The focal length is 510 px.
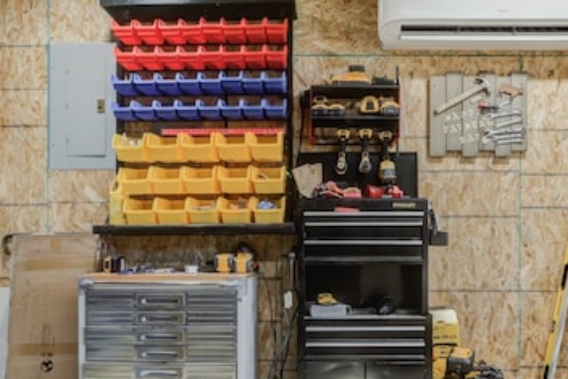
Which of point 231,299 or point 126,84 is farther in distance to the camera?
point 126,84

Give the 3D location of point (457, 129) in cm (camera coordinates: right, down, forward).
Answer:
(107, -36, 313)

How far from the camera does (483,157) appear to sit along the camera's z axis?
3.13 meters

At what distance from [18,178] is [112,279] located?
1185 mm

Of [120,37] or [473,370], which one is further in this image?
[120,37]

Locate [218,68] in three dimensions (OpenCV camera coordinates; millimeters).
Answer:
(-383, -711, 3208)

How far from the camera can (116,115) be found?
10.3 ft

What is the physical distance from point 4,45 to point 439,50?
2706 millimetres

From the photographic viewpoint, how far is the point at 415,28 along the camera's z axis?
3043 millimetres

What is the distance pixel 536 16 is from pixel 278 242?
1.95 meters

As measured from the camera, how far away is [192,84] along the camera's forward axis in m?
3.09

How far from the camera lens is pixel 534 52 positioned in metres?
3.17

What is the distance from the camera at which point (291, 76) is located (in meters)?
3.20

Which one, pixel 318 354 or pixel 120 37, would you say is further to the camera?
pixel 120 37

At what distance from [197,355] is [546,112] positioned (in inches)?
99.2

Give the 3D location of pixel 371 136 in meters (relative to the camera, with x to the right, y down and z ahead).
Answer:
(0.52, -0.30, 3.03)

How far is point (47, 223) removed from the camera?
3304 mm

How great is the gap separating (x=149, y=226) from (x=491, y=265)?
6.77 ft

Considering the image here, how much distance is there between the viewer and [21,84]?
341cm

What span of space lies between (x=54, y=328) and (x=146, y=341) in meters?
0.66

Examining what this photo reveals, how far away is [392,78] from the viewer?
3179mm
